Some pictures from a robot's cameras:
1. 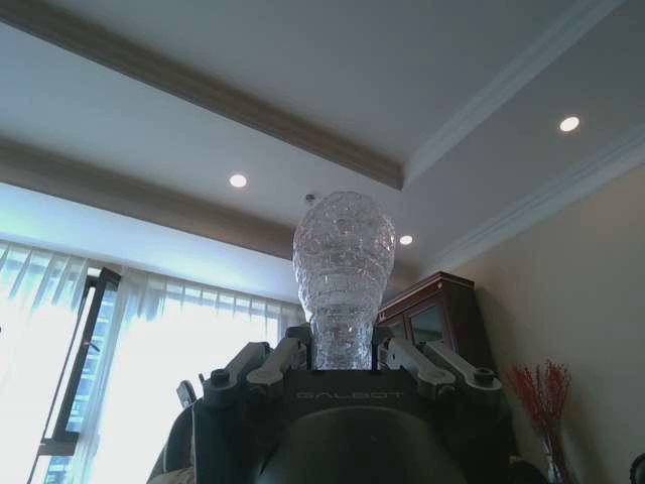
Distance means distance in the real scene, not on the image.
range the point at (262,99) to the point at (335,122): 0.51 m
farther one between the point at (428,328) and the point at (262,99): the point at (428,328)
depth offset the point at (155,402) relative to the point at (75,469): 0.49 m
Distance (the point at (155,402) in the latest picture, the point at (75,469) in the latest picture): 0.68 m
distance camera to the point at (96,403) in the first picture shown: 3.02 m
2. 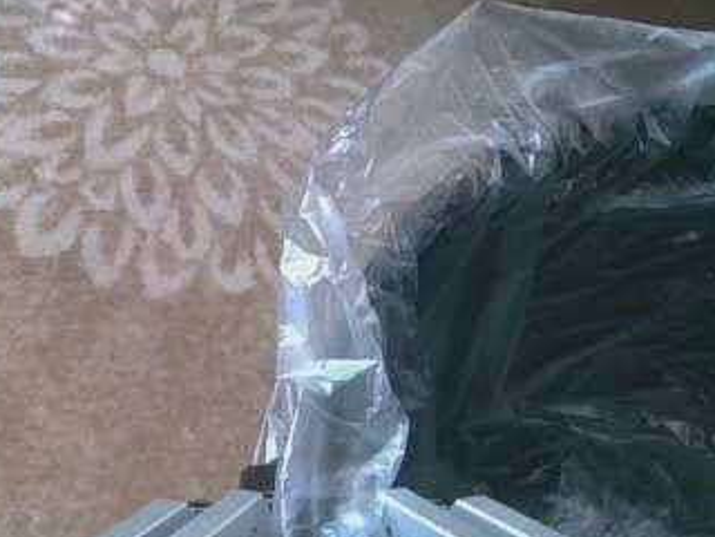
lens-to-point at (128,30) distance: 0.71 m
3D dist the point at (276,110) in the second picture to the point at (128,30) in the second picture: 0.14 m
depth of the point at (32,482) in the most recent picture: 0.48 m
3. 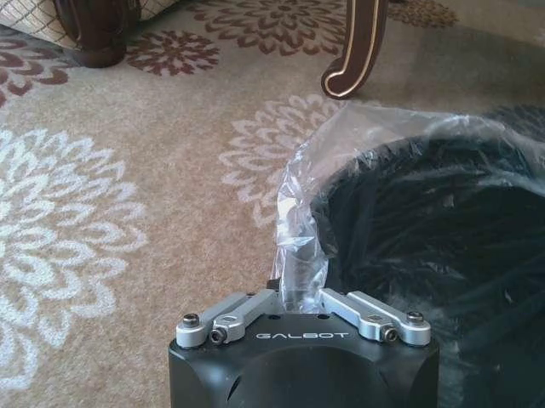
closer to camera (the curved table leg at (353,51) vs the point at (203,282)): the point at (203,282)
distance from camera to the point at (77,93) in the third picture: 0.67 m
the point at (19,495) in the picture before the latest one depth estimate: 0.48 m
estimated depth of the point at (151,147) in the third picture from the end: 2.61 m
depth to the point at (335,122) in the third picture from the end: 2.65 m
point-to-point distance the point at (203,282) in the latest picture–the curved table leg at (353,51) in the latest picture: 0.54 m
